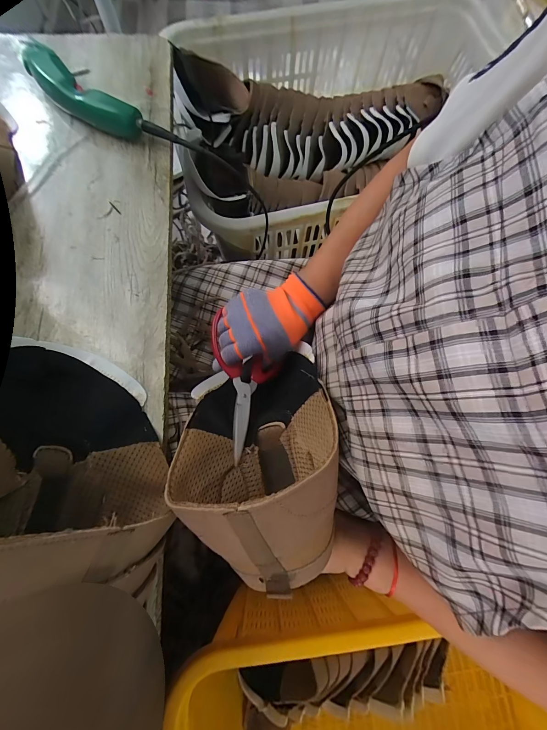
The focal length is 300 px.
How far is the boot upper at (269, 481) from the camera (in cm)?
29.0
